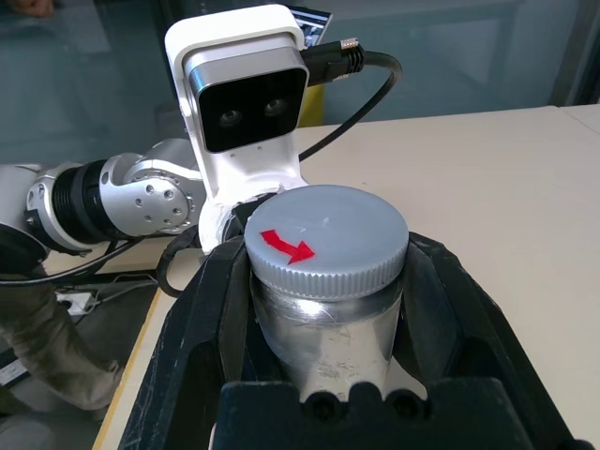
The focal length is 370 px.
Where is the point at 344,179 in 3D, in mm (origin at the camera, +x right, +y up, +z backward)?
(71, 61, -505)

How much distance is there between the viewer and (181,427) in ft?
0.215

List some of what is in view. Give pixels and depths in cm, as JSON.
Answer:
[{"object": "red arrow", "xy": [289, 247], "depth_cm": 11.0}]

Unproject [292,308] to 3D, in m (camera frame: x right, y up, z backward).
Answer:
(0.000, -0.025, -0.110)

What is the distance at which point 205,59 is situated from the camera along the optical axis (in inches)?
5.61

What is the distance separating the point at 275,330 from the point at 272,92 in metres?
0.094

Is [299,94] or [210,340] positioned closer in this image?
[210,340]

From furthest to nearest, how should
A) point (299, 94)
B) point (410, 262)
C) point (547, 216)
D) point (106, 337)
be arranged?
point (106, 337) > point (547, 216) > point (299, 94) > point (410, 262)

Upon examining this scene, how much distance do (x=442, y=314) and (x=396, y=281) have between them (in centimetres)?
2.6

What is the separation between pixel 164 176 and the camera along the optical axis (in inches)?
8.75

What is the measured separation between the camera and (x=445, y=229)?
38.9 cm

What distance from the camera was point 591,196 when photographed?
0.405 m

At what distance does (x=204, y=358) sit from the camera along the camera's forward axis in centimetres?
7.7

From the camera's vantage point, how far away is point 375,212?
0.123 meters

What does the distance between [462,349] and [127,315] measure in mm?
1449

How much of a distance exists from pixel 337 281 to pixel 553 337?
10.10 inches

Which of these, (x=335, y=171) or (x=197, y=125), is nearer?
(x=197, y=125)

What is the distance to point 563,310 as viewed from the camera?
11.25 inches
